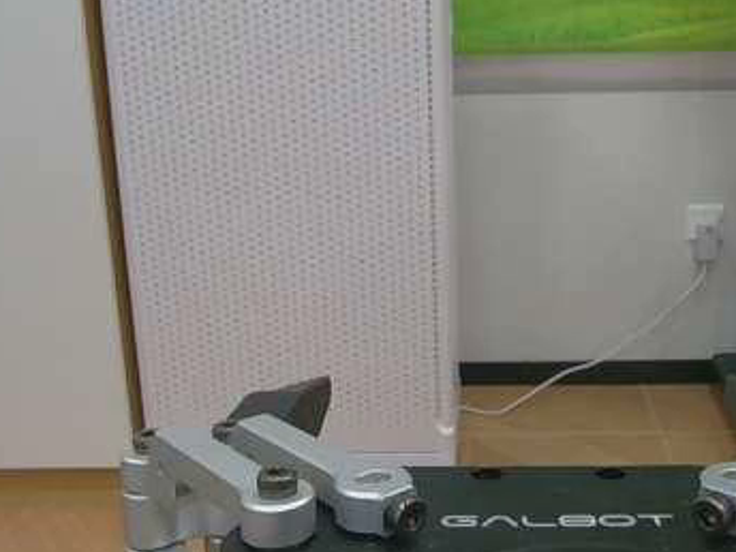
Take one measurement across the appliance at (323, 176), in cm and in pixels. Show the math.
Physical size ≈ 55.5 cm
Edges: (117, 181), (449, 173)
Size in the image = √((449 - 117)² + (181 - 173)²) = 332 px
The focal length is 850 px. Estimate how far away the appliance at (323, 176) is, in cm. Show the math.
Distance = focal length × physical size / size in the image = 850 × 55.5 / 332 = 142.1 cm
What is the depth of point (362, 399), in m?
1.49
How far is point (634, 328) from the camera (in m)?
1.98
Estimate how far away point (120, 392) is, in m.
1.48
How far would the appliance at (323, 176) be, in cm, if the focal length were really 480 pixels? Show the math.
Distance = focal length × physical size / size in the image = 480 × 55.5 / 332 = 80.2 cm
